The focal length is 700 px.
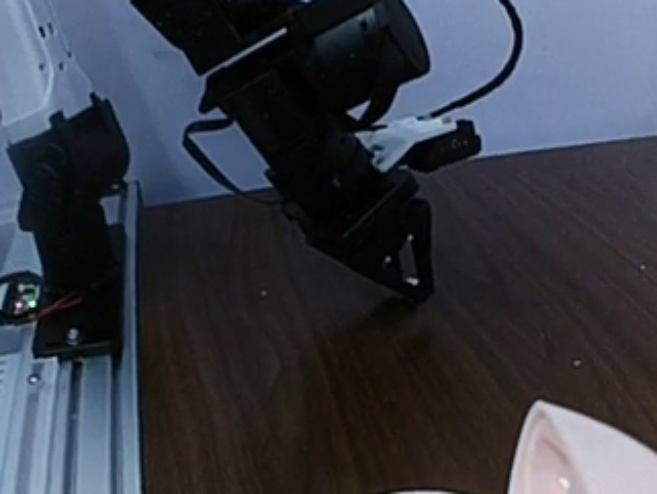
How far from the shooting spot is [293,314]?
1.714ft

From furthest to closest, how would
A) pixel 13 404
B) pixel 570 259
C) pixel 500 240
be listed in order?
pixel 500 240 > pixel 570 259 > pixel 13 404

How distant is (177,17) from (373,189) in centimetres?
16.5

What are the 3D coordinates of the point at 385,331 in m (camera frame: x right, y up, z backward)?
(0.041, -0.060, -0.495)

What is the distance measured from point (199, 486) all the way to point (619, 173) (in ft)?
1.874

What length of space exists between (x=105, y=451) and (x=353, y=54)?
0.904 feet

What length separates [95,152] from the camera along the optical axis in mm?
488

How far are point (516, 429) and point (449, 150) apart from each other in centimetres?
20.0

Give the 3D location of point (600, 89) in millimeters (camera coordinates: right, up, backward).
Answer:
(353, 207, -843)

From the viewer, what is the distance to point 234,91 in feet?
1.334

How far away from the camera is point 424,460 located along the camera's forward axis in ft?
1.252

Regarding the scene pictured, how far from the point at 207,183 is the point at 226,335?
30.5 cm

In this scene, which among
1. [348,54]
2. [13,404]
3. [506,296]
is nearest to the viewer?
[348,54]

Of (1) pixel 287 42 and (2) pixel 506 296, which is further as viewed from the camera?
(2) pixel 506 296

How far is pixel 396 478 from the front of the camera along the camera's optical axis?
0.371 m

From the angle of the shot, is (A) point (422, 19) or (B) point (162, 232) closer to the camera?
(B) point (162, 232)

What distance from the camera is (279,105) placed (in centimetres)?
40.9

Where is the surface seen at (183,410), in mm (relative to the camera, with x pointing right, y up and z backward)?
(-94, -104, -431)

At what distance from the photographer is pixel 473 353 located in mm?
464

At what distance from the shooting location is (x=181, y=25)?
0.387m

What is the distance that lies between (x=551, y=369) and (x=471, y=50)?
0.455 meters

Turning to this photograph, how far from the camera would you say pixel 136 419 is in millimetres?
423
